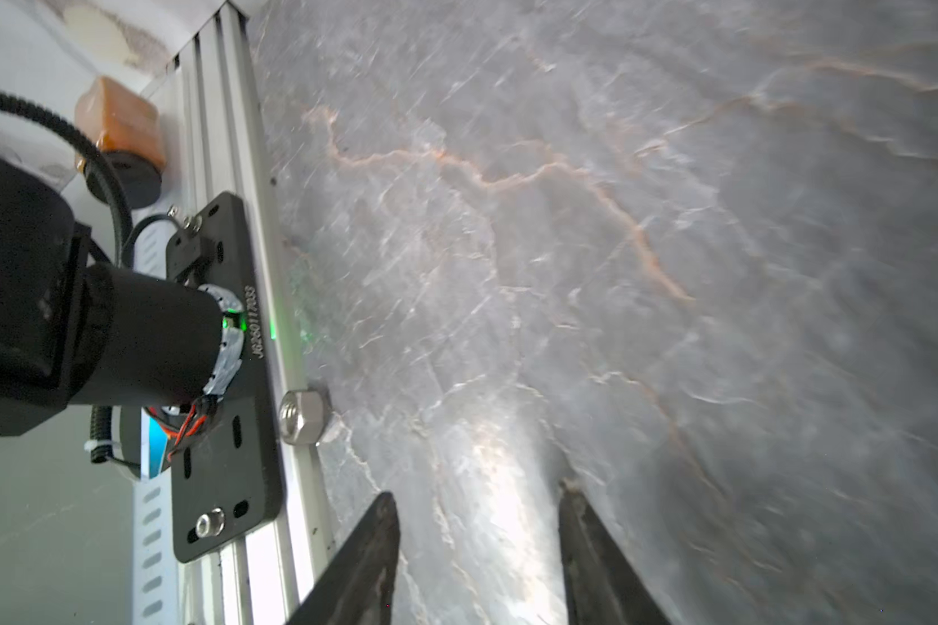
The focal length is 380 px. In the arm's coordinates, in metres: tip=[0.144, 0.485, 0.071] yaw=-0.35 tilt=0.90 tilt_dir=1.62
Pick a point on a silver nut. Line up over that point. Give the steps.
Silver nut: pixel (302, 413)
Where the gripper would land: (537, 489)
Gap right in the picture ≈ -0.110 m
Gap up in the picture ≈ 0.028 m
Picture right, in the arm's axes = (cos(yaw), sin(yaw)) = (cos(-0.35), sin(-0.35)) = (0.939, -0.343)
Picture up, in the arm's axes = (-sin(yaw), cos(yaw)) = (0.343, 0.939)
Move = gap right * picture right + gap up * picture up = -0.110 * (0.939, -0.343) + 0.028 * (0.343, 0.939) = (-0.094, 0.064) m
Target = tip + move = (0.144, 0.485) + (-0.094, 0.064) = (0.050, 0.549) m
Length of the move = sqrt((-0.094)^2 + 0.064^2) = 0.114 m
Lined up already (within 0.02 m)? 0.114 >= 0.02, so no
